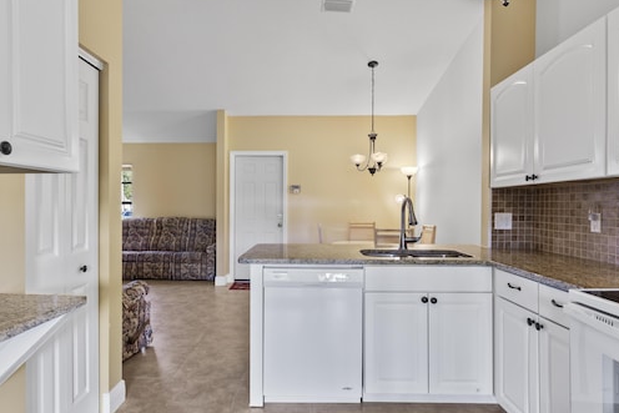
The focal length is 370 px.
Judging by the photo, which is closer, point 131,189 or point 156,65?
point 156,65

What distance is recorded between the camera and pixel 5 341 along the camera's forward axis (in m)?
1.04

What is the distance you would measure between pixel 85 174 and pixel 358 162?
3667 millimetres

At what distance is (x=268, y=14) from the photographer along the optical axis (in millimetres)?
3846

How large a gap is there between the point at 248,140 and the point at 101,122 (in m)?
3.89

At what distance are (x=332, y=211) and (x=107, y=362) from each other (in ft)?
14.1

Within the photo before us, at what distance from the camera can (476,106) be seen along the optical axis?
3.32 m

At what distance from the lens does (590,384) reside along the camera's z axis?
127 centimetres

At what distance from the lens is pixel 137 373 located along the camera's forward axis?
8.51ft

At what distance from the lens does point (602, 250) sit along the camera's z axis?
2212 millimetres

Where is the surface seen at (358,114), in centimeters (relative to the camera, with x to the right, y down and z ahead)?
(76, -144, 591)

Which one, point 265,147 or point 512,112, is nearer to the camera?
point 512,112

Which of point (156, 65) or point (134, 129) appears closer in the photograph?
point (156, 65)

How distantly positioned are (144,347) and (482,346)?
2.58 m

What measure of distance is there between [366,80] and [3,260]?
14.8 feet

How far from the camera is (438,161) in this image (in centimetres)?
457

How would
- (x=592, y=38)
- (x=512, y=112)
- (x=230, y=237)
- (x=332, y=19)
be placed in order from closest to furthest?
(x=592, y=38) < (x=512, y=112) < (x=332, y=19) < (x=230, y=237)

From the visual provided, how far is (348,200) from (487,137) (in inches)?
126

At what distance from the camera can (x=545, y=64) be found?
87.8 inches

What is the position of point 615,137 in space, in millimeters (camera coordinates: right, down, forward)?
(1395, -310, 1759)

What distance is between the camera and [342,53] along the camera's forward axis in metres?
4.43

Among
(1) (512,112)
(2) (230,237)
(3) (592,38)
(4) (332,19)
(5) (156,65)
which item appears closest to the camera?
(3) (592,38)

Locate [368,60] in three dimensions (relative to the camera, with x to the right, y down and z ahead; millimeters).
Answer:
(705, -1746, 4558)
